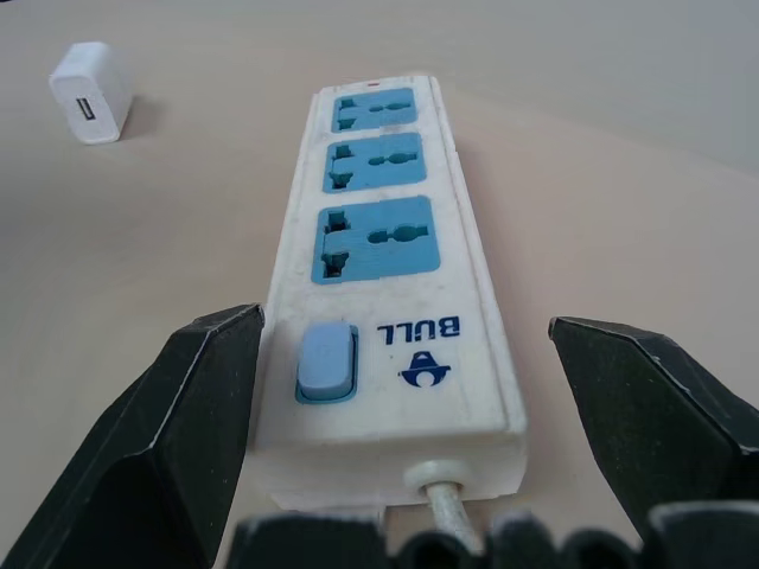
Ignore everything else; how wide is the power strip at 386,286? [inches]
2.3

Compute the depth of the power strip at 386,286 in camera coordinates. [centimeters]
11.5

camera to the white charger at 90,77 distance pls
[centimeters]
22.3

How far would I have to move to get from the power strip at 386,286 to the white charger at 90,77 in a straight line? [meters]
0.203

